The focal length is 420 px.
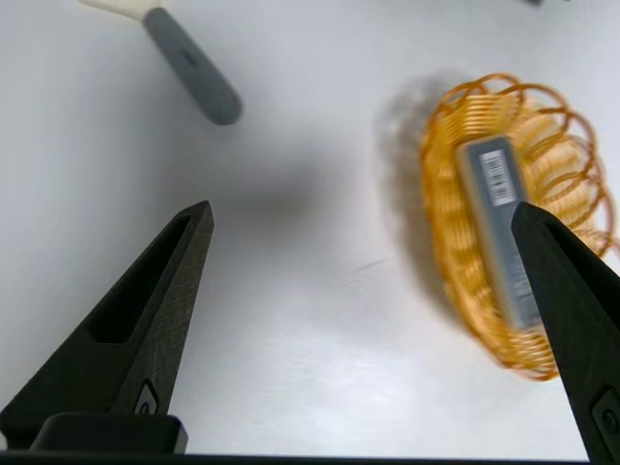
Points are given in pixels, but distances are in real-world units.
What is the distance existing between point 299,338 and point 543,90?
23.8cm

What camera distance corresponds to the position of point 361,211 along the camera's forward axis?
29.0 cm

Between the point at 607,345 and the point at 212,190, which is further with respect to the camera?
the point at 212,190

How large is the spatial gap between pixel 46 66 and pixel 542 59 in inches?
13.77

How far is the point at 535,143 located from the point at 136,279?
271 millimetres

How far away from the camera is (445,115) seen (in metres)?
0.26

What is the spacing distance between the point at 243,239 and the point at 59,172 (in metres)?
0.12

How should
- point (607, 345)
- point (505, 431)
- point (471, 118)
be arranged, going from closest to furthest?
point (607, 345)
point (471, 118)
point (505, 431)

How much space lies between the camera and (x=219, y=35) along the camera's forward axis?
0.29m

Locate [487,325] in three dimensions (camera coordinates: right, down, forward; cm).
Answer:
(10.9, 5.7, 25.1)

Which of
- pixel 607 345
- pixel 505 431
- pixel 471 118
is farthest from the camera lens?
pixel 505 431

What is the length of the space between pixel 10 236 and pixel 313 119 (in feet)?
0.69

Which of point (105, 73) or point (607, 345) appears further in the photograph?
point (105, 73)

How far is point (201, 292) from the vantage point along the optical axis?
27.6 centimetres

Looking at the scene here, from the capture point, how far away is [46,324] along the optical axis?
26.7 cm

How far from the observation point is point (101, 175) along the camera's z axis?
10.87 inches

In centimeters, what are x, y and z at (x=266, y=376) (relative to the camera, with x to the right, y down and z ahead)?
(-2.8, 9.5, 27.6)

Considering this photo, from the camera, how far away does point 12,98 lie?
10.81 inches

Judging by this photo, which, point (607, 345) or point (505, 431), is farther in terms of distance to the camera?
point (505, 431)

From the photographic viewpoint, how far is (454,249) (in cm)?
25.7

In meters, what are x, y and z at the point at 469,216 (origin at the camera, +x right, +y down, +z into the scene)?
(0.103, -0.011, 0.267)

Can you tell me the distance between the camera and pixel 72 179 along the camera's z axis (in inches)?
10.80

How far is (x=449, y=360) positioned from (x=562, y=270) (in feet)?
0.71
